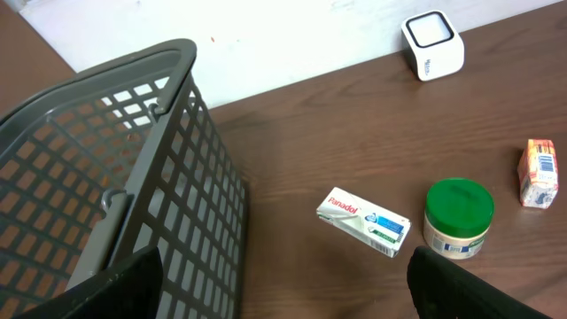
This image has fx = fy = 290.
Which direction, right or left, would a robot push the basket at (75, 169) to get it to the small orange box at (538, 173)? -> right
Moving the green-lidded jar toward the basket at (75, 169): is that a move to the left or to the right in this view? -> left
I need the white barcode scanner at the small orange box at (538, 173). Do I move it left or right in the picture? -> right
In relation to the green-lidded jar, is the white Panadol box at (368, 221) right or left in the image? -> left
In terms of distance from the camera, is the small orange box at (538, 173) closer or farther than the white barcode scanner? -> closer
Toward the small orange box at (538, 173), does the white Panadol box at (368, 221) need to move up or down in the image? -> up
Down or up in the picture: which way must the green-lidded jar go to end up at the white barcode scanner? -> up
